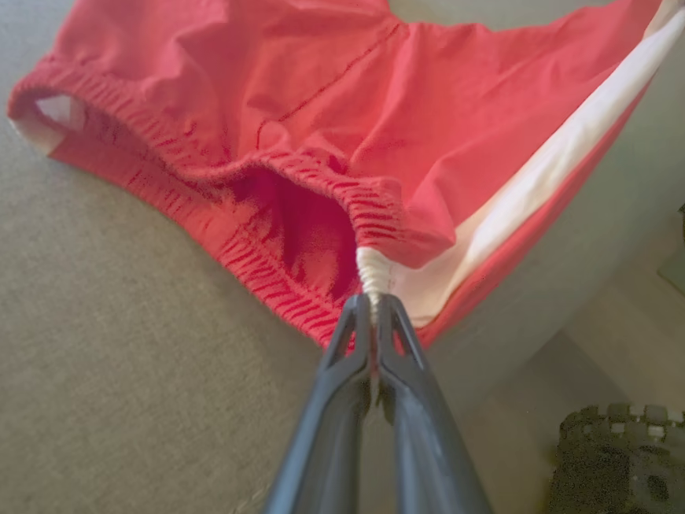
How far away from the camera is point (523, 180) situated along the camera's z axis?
5.59 inches

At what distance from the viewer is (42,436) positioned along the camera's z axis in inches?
5.22

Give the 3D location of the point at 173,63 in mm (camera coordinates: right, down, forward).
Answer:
(-78, -90, 186)

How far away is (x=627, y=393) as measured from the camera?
574 mm

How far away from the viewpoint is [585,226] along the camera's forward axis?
0.259 metres

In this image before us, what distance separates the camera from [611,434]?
38.9 centimetres

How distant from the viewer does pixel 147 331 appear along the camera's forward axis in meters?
0.155

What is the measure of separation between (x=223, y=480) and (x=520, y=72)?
27.5cm

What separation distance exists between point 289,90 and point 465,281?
153mm

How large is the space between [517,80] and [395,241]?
188 mm

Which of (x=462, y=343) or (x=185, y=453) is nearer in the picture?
(x=185, y=453)

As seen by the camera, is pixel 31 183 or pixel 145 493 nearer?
pixel 145 493

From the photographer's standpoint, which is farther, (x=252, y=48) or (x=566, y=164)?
(x=252, y=48)

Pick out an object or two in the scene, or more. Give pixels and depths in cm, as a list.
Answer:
- garment (341, 130): 20.9 cm

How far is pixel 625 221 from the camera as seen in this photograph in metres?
0.280

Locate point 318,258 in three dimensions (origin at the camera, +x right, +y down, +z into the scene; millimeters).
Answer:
(-10, 1, 164)

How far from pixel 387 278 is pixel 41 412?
5.09 inches

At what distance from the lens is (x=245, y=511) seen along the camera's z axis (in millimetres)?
144
